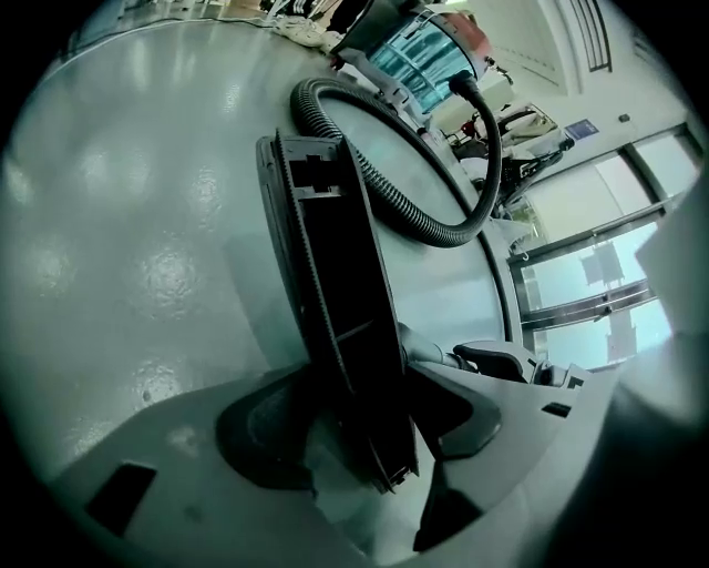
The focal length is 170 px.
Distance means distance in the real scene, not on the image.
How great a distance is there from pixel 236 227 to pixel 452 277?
1.093 feet

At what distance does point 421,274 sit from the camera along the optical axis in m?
0.23

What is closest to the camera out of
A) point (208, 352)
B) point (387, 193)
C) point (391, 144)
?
point (208, 352)

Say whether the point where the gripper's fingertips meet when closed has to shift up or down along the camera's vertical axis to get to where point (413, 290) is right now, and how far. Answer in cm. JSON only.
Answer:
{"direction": "up", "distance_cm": 4.7}

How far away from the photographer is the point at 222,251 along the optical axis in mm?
90

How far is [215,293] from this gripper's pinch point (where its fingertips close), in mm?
108

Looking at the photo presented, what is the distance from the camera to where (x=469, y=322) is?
310 millimetres

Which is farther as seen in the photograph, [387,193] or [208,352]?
[387,193]

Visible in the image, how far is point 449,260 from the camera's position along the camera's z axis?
12.07 inches

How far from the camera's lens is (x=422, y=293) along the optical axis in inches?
8.43

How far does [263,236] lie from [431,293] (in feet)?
0.72

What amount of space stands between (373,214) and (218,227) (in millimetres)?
157

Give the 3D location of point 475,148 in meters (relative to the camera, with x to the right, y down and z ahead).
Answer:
(1.505, -1.739, 1.491)

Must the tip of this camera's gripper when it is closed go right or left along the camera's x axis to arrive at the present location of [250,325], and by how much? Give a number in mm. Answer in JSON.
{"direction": "left", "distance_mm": 74}

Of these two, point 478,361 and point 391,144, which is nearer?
point 478,361

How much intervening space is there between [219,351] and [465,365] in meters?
0.27

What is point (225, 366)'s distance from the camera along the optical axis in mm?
78

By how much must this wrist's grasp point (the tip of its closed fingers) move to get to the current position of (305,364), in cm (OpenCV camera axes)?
(-4.6, 0.5, 0.3)

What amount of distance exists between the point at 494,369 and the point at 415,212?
0.23m

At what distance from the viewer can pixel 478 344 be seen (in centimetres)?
19.4

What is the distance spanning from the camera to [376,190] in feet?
0.54

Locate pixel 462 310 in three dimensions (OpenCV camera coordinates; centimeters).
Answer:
(20.8, 4.9, 29.6)

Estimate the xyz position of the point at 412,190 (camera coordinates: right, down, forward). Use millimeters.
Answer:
(113, -193, 304)

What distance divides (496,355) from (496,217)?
2.50m

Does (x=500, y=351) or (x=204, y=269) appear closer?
(x=204, y=269)

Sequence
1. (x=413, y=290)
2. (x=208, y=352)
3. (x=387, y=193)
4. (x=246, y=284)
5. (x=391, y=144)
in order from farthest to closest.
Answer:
1. (x=391, y=144)
2. (x=413, y=290)
3. (x=387, y=193)
4. (x=246, y=284)
5. (x=208, y=352)

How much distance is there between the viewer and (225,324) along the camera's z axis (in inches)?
3.28
